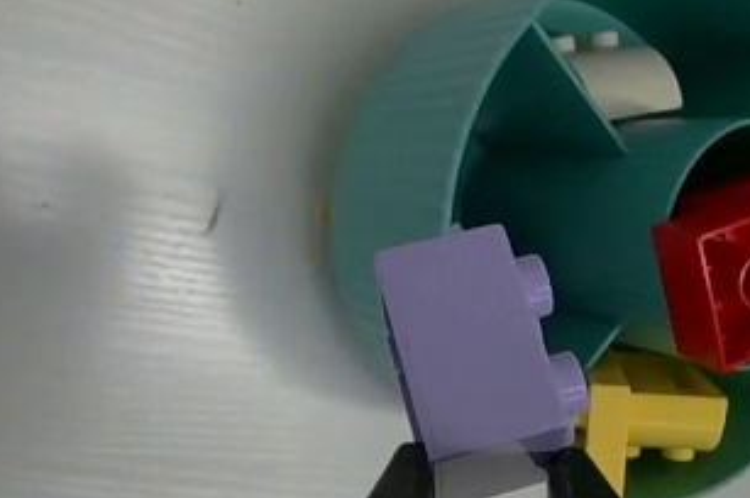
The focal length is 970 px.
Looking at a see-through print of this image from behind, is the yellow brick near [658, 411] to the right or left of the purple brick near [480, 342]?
left
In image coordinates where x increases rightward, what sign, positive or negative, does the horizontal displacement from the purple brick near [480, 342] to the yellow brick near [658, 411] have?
positive
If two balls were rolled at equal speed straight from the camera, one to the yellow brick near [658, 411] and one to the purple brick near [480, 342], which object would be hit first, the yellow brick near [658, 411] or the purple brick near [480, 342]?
the purple brick
